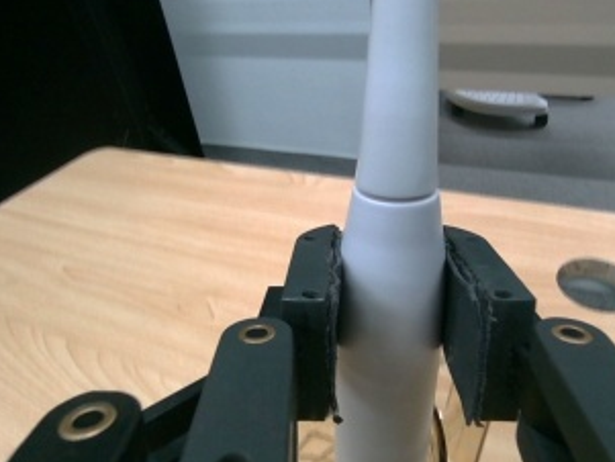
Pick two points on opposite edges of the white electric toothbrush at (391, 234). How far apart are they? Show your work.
Physical size ≈ 2.0 cm
Edge pixels: (344, 233), (442, 237)
Apparent size = sqrt((442 - 344)^2 + (237 - 233)^2) = 98 px
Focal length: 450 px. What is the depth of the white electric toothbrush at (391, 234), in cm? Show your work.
Distance = focal length * physical size / apparent size = 450 * 2.0 / 98 = 9.2 cm
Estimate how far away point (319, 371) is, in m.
0.08
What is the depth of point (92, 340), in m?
0.29
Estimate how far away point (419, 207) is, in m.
0.08
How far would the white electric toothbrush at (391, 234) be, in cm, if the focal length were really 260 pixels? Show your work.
Distance = focal length * physical size / apparent size = 260 * 2.0 / 98 = 5.3 cm
